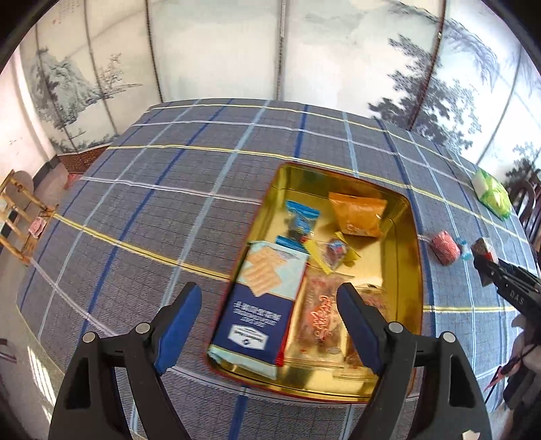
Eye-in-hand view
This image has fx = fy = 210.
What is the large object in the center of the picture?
An open gold-lined tin
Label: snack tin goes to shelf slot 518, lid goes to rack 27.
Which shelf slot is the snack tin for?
The snack tin goes to shelf slot 518.
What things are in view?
Table, striped tablecloth, tin, snack packets, chairs, grippers, patterned panels
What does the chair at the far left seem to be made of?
Wood
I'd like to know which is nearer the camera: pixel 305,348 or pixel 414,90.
Pixel 305,348.
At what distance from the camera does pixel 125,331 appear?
16.7 centimetres.
